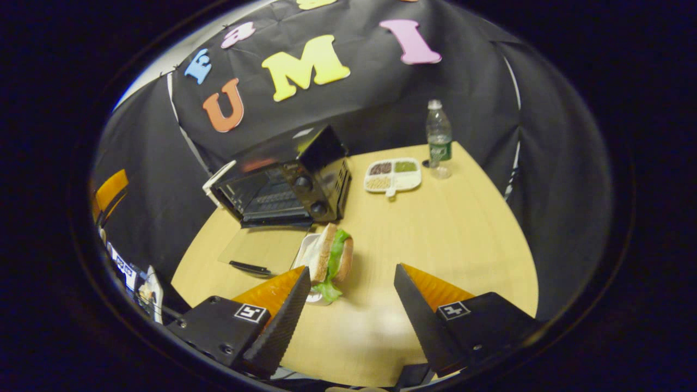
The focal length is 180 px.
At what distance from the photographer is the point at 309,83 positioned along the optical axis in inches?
20.69

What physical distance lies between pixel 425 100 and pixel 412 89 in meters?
0.067

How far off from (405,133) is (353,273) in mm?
582

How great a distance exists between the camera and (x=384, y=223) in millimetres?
370

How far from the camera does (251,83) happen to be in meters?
0.505

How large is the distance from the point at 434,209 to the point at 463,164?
0.224 metres

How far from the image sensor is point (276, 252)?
38.6 centimetres

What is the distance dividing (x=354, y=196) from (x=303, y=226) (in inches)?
6.64

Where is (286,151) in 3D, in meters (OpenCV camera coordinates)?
(-0.139, -0.119, 0.350)

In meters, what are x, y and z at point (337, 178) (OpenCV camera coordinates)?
(-0.031, -0.058, 0.422)

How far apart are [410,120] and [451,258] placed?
1.831 feet

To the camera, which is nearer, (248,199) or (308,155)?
(308,155)

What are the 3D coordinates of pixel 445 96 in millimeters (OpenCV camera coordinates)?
(356, -436, 465)

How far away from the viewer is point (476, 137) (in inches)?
21.39

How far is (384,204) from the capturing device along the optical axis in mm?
420

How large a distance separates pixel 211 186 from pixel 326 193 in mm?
360

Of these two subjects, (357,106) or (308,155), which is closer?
(308,155)

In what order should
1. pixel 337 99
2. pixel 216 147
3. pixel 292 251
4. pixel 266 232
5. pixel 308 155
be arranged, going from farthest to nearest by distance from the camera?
pixel 216 147 → pixel 337 99 → pixel 266 232 → pixel 292 251 → pixel 308 155

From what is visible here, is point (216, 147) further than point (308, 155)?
Yes

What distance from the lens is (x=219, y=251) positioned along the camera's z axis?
0.460m

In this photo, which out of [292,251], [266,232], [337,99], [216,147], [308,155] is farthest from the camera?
[216,147]

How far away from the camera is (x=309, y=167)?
0.308 m

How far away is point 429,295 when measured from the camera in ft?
0.283
